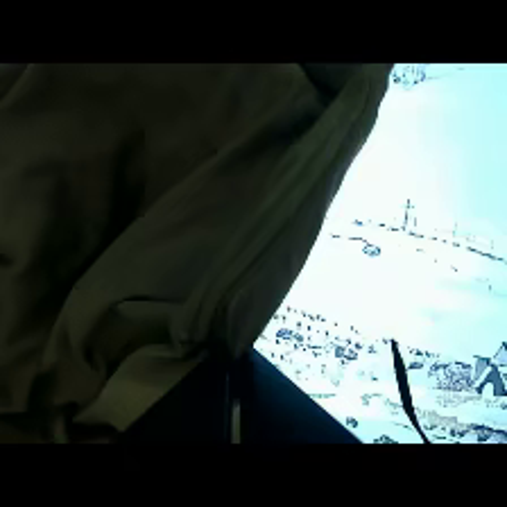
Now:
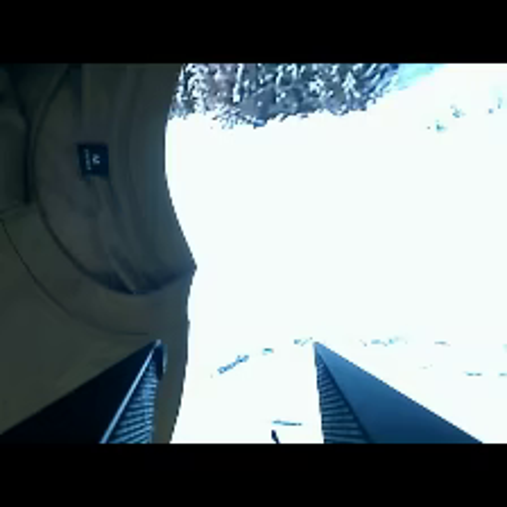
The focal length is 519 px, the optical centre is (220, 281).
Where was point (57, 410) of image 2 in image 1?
on the gripper
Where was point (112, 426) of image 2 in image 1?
on the gripper
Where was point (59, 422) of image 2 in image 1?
on the gripper
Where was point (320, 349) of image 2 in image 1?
on the gripper
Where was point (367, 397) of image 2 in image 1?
on the gripper
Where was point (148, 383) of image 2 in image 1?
on the gripper
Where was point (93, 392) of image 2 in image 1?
on the gripper
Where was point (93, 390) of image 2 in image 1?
on the gripper
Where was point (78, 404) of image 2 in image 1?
on the gripper
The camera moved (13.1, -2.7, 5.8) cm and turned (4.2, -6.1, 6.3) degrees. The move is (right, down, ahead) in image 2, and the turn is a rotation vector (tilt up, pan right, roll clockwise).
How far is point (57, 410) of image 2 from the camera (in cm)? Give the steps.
Same point in image 1: it moves with the camera, so can't triangulate
Estimated depth ≈ 11.5 cm
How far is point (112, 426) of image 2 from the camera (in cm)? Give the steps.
Same point in image 1: it moves with the camera, so can't triangulate
Estimated depth ≈ 11.5 cm
